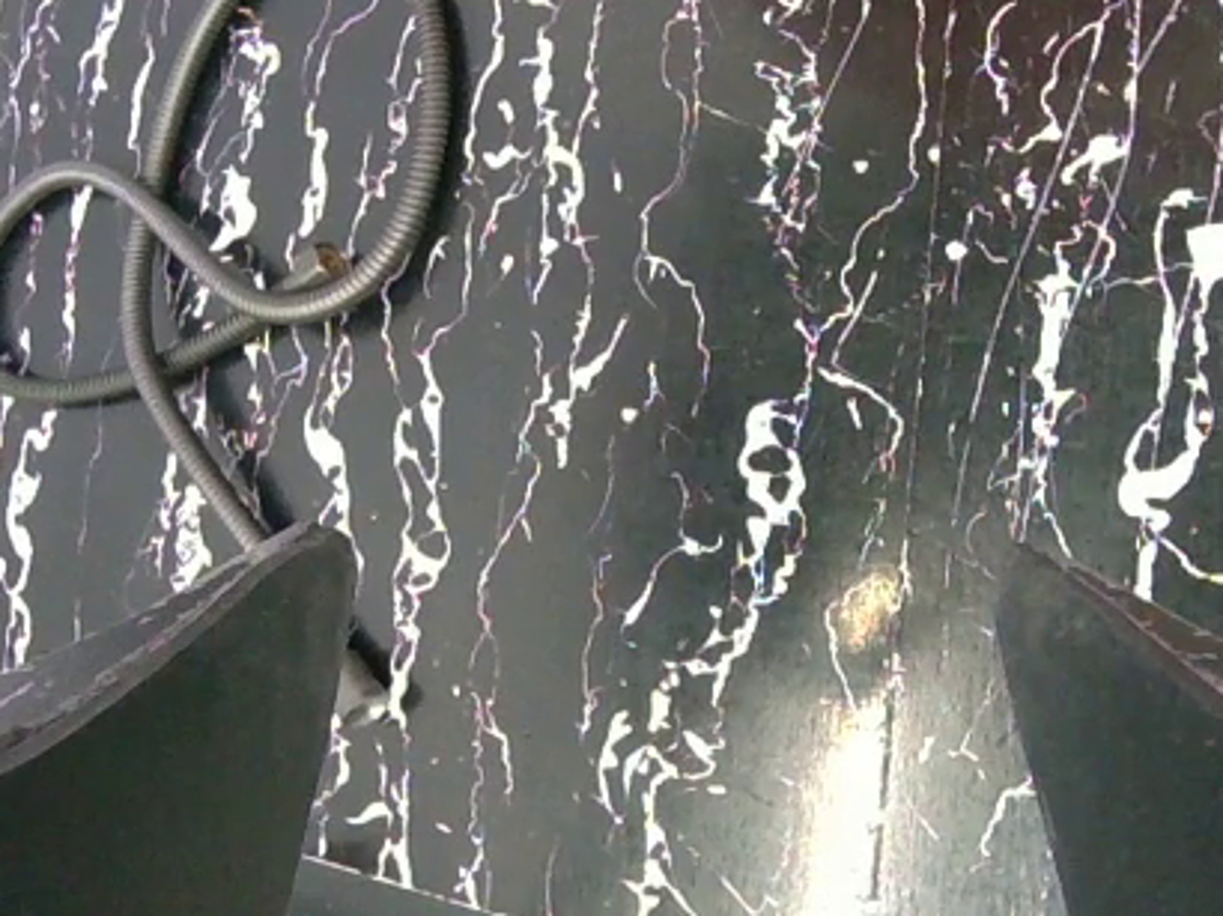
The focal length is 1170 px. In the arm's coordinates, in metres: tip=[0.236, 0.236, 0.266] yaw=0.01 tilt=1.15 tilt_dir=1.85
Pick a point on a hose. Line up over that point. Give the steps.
Hose: pixel (326, 284)
Spot straight below the gripper: (1085, 624)
Offset right in the image ≈ -0.305 m
Offset up in the image ≈ 0.155 m
Image right, in the arm's axes = (cos(yaw), sin(yaw)) = (cos(0.01), sin(0.01)) = (1.000, 0.010)
Image up, in the arm's axes = (-sin(yaw), cos(yaw)) = (-0.010, 1.000)
Move = offset right * image right + offset up * image up = -0.305 * (1.000, 0.010) + 0.155 * (-0.010, 1.000) = (-0.307, 0.152) m
Target = tip + move = (0.236, 0.236) + (-0.307, 0.152) = (-0.071, 0.388) m
Length of the move = sqrt((-0.307)^2 + 0.152^2) = 0.343 m
Lined up before moving (within 0.02 m)? 0.343 >= 0.02, so no
